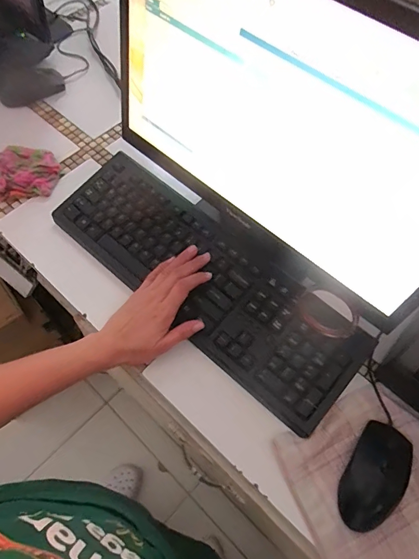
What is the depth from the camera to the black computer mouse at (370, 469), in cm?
41.5
